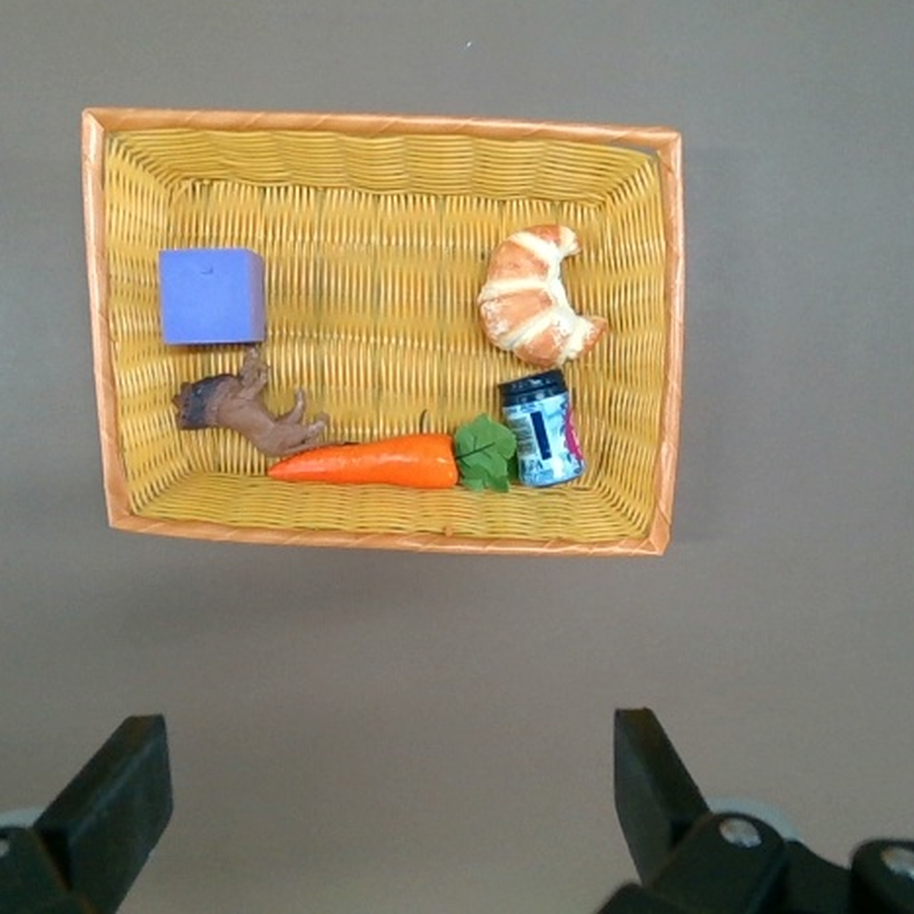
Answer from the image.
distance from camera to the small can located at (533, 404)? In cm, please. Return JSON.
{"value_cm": 52.9}

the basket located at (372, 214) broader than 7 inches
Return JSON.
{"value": true}

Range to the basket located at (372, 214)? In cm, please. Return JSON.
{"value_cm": 55.3}

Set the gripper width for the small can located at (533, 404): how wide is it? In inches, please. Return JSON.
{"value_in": 1.6}

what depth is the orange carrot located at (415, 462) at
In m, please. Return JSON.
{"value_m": 0.548}

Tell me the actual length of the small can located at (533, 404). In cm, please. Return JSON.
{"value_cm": 7.7}

